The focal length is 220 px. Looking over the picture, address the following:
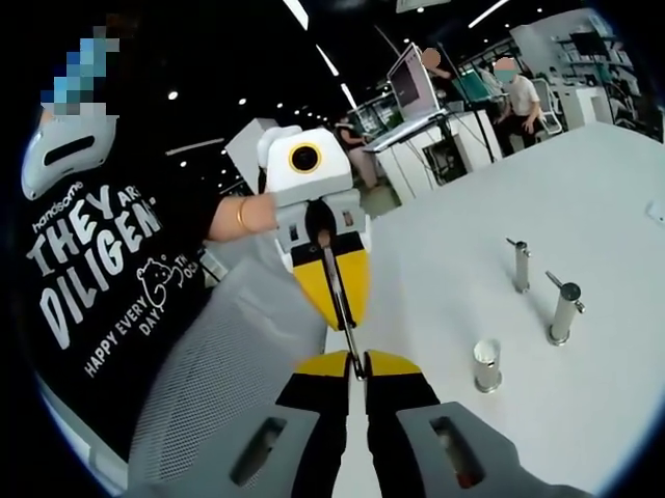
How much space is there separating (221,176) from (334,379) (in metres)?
5.384

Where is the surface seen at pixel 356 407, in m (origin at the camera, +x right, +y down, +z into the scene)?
(0.011, 0.161, 0.191)

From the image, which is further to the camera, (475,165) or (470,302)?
(475,165)

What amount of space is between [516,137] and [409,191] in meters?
1.490

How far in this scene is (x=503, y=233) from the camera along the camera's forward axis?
0.906 ft

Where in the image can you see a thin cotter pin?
(351,348)

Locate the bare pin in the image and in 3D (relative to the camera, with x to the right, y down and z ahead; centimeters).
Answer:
(486, 363), at (9.2, 7.2, 11.0)

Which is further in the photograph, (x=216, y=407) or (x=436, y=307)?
(x=436, y=307)

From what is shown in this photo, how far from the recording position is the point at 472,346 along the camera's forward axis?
183 mm

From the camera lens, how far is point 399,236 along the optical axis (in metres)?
0.444

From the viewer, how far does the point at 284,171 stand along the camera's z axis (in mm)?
178

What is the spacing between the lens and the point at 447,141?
2.367ft

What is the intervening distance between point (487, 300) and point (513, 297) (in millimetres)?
33

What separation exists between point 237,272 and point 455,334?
0.313 m

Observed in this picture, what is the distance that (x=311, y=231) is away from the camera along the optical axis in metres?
0.181

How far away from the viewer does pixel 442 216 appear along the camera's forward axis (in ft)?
1.364

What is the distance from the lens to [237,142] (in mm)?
3583

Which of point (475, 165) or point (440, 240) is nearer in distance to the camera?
point (440, 240)

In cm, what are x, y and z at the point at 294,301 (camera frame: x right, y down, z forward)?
(-8.4, 7.7, 34.4)
